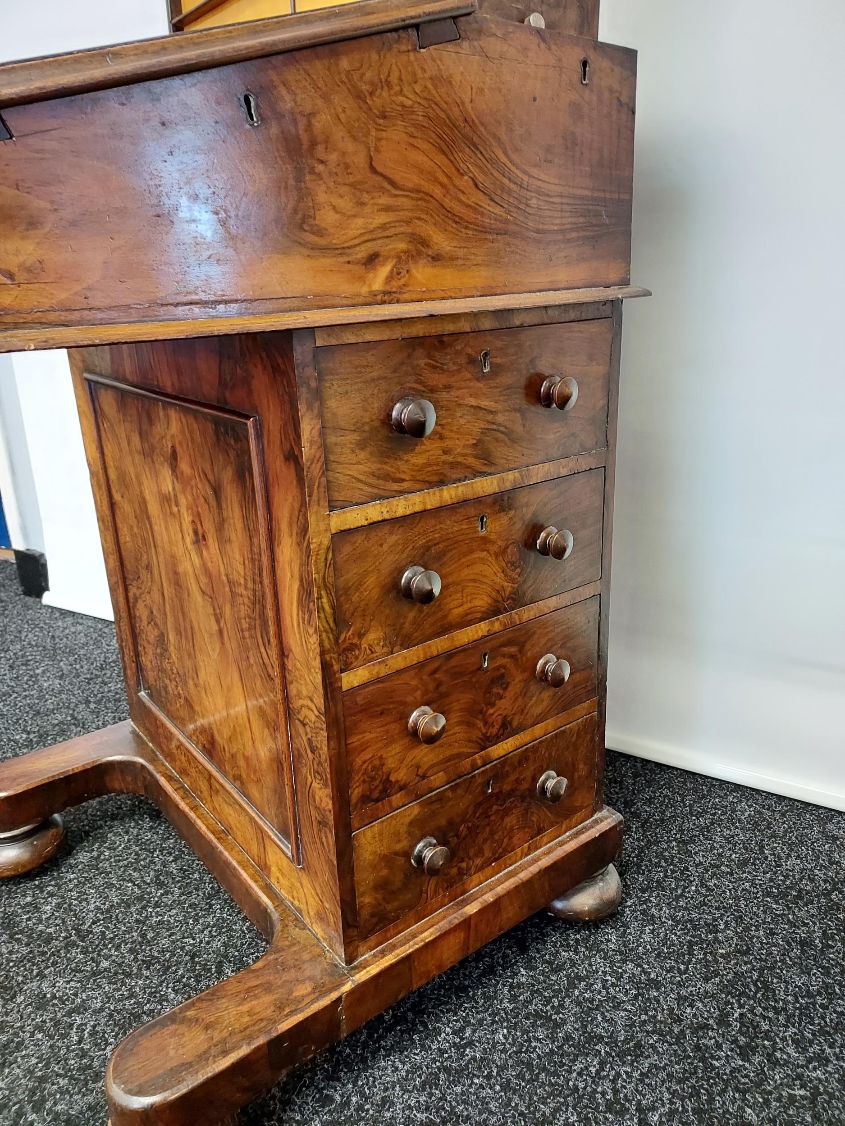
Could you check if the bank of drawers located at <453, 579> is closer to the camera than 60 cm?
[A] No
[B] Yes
[A]
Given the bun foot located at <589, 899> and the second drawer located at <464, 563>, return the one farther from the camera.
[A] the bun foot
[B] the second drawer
[A]
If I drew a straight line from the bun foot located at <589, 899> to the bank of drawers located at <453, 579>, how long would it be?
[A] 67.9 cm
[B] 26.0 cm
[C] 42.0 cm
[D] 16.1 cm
[C]
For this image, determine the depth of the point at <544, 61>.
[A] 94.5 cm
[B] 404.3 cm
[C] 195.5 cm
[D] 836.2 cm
[A]
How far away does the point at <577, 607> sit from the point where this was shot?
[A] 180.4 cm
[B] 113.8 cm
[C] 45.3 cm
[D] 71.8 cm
[B]
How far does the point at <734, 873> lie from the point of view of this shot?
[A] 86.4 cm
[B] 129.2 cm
[B]
